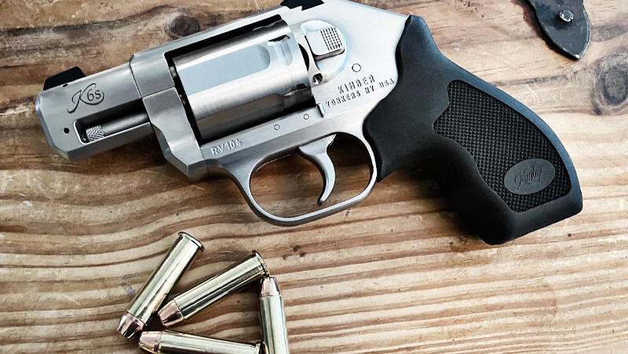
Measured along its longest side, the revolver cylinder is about 37 millimetres.
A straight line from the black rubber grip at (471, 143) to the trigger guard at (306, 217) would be 57 millimetres long.
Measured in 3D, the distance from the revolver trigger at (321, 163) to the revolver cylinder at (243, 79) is 39 millimetres.
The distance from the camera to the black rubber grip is 277 millimetres.
